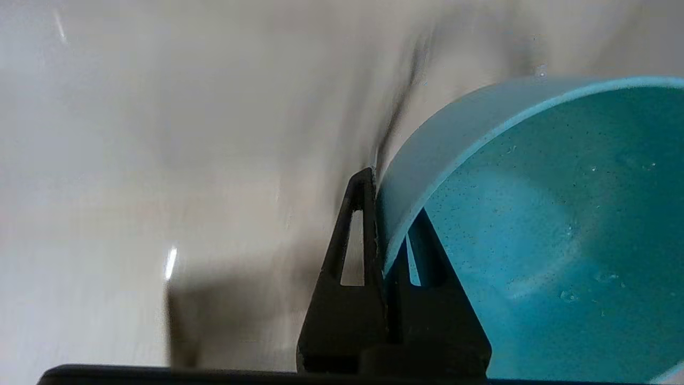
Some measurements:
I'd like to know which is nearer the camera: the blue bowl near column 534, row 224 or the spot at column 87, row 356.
blue bowl near column 534, row 224
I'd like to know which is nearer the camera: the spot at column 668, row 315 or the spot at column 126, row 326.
spot at column 668, row 315
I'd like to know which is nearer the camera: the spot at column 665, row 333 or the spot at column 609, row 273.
spot at column 665, row 333
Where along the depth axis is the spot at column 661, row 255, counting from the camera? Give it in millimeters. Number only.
135
